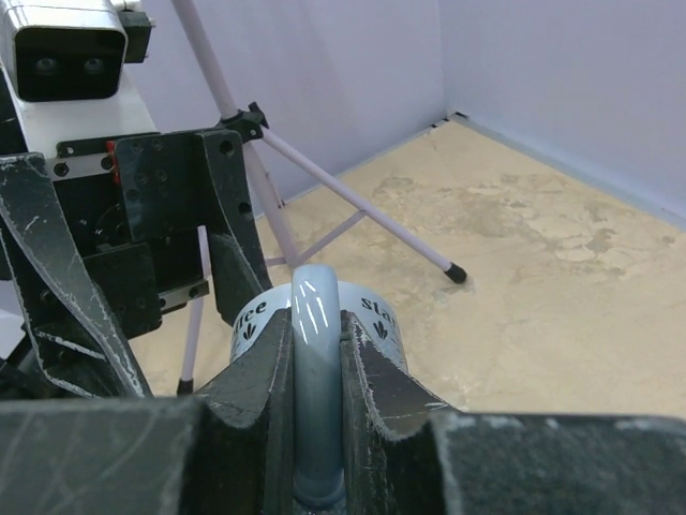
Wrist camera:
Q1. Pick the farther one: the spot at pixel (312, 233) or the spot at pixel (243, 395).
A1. spot at pixel (312, 233)

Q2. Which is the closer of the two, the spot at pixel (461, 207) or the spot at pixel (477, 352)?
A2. spot at pixel (477, 352)

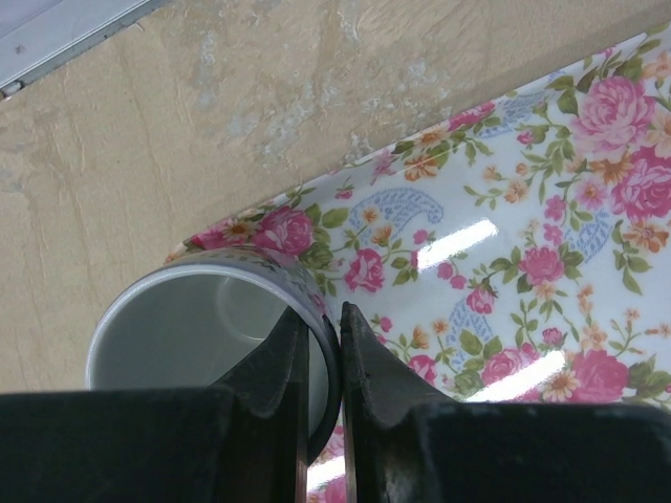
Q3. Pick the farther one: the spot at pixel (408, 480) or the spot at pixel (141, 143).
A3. spot at pixel (141, 143)

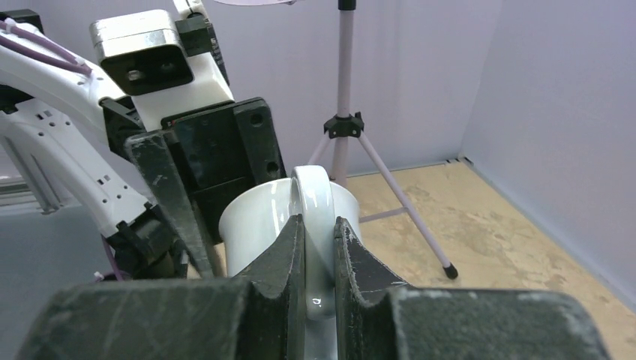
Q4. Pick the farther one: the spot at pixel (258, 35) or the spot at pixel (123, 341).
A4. spot at pixel (258, 35)

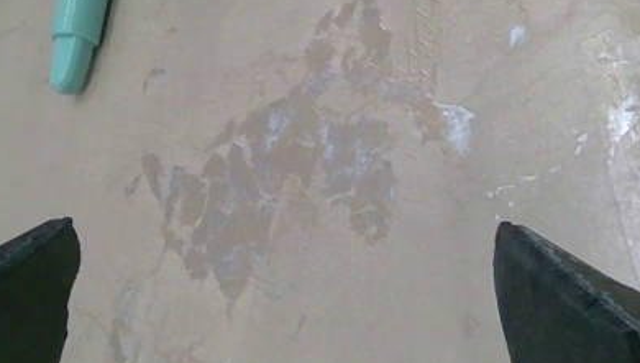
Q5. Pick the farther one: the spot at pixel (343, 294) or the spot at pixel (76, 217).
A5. spot at pixel (76, 217)

